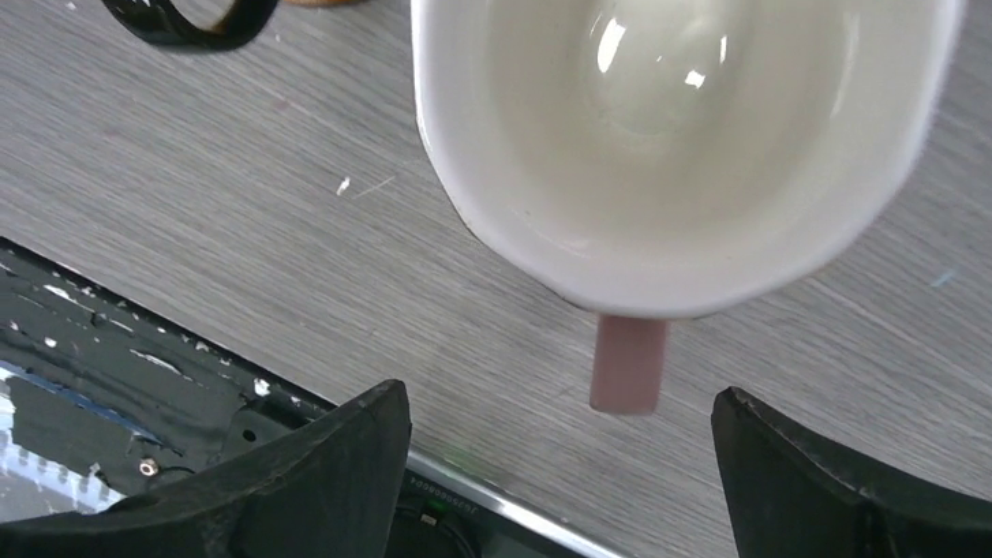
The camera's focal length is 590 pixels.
How far would my fingertips travel in a straight line to get to the white-pink cup near <676, 127>? Give it in meters.
0.108
How far would my fingertips travel in a straight line to get to the black base rail near <123, 400>? Give it in meters.
0.248
